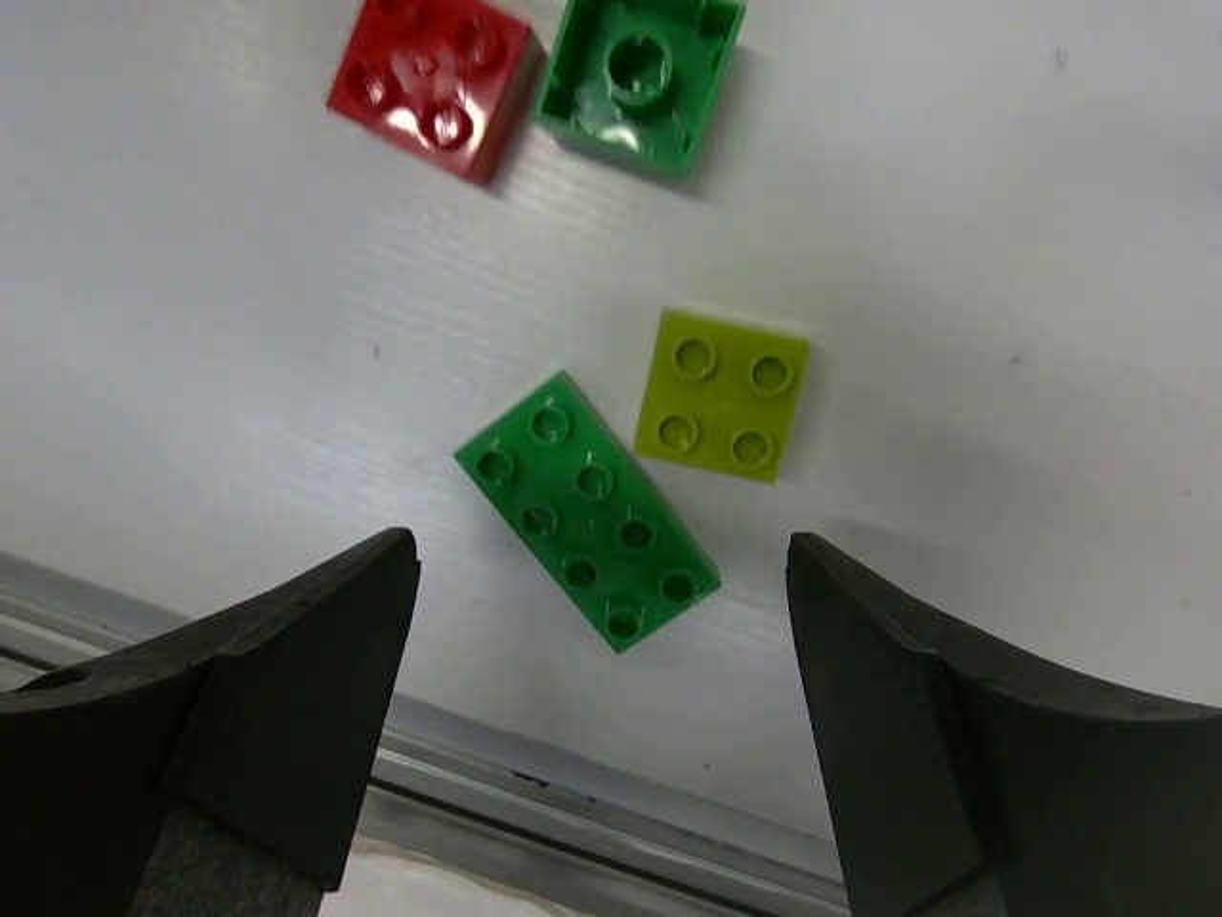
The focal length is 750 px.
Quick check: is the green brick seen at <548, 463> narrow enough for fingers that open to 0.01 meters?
no

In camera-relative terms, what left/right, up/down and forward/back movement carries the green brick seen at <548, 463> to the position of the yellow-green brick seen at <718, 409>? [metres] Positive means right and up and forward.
(0.037, 0.012, -0.015)

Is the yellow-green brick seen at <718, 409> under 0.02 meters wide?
no

